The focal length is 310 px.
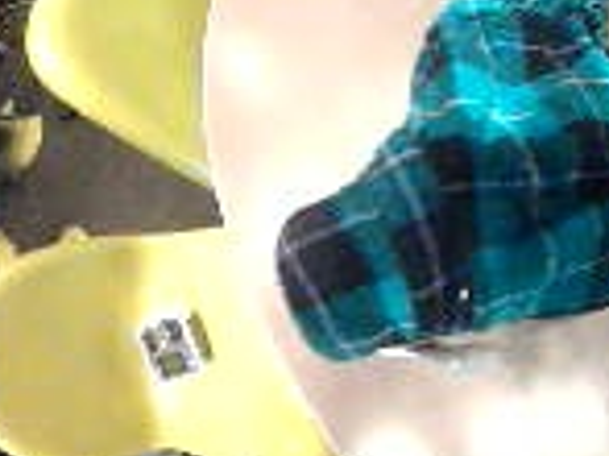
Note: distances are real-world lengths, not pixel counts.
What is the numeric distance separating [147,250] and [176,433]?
1.356 feet

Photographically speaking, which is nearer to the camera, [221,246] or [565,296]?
[565,296]

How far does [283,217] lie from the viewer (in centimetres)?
18.4

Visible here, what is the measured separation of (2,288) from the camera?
0.371 metres

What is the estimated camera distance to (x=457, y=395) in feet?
0.447

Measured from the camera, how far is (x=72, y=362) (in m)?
0.470

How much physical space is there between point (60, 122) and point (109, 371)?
197.3 centimetres

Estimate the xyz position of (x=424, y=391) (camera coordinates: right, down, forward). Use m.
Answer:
(0.065, 0.083, 0.142)

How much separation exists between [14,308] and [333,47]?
597 mm

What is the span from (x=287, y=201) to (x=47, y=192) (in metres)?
2.213

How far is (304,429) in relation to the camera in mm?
471

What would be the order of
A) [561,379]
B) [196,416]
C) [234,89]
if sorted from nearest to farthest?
1. [561,379]
2. [234,89]
3. [196,416]

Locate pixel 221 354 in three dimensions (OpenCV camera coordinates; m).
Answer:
(-0.161, 0.241, 0.551)

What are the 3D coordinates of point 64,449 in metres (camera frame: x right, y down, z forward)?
(-0.458, 0.391, 0.379)

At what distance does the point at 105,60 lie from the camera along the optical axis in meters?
0.304

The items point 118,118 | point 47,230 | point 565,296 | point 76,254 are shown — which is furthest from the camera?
point 47,230

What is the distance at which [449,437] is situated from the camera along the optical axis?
13.3cm

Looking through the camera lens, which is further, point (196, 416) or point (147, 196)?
point (147, 196)

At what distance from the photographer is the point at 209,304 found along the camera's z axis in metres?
0.575

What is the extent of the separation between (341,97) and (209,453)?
66.9 centimetres

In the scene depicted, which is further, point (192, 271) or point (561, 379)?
point (192, 271)

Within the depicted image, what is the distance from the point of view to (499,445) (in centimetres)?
12.3

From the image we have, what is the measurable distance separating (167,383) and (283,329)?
22.92 inches
